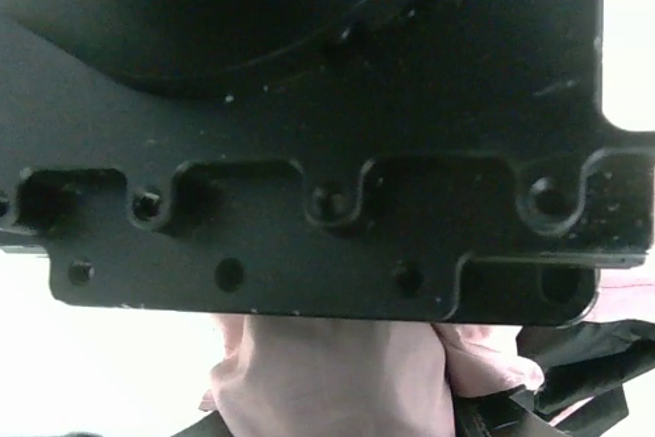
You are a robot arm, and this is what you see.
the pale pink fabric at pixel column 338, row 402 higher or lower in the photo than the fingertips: Lower.
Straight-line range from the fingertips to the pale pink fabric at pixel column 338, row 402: 0.07 m.
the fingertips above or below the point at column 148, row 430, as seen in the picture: Above.
